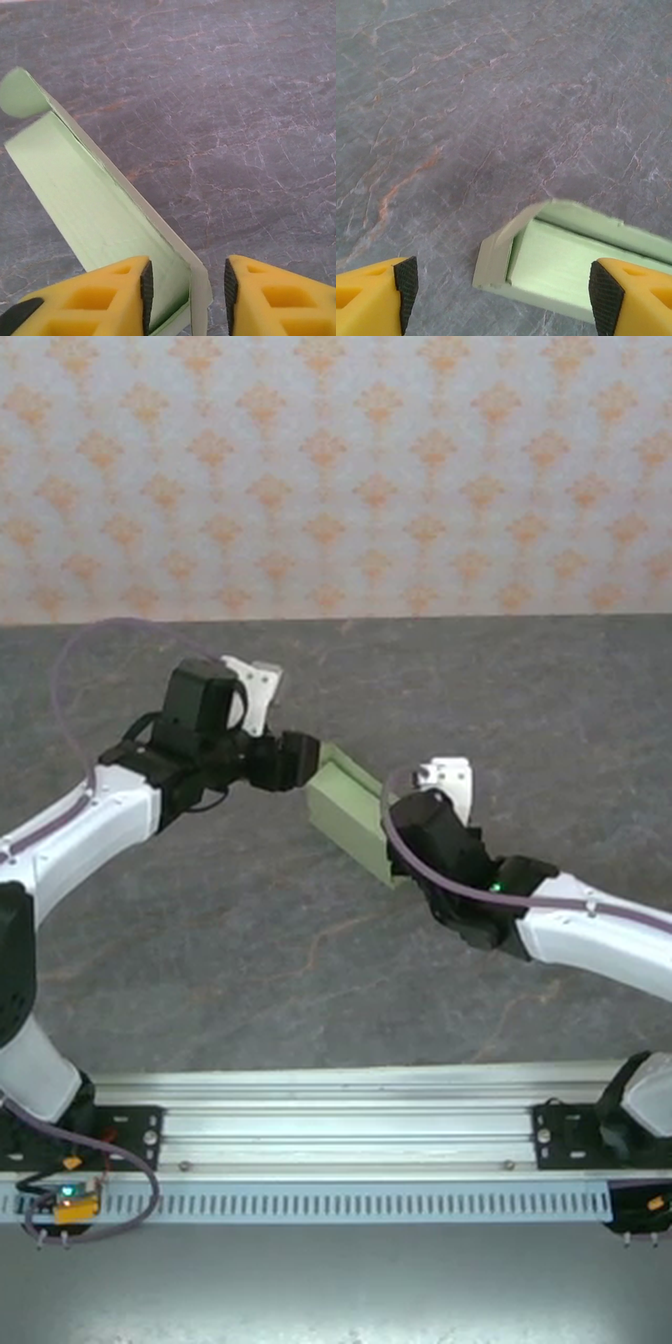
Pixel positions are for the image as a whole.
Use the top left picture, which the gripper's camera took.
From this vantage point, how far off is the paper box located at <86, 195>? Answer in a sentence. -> The z-distance from the camera to the paper box located at <86, 195> is 15.4 cm.
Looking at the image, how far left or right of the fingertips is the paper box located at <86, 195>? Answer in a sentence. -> Taken left-right from the claw, the paper box located at <86, 195> is located 5.7 cm to the left.
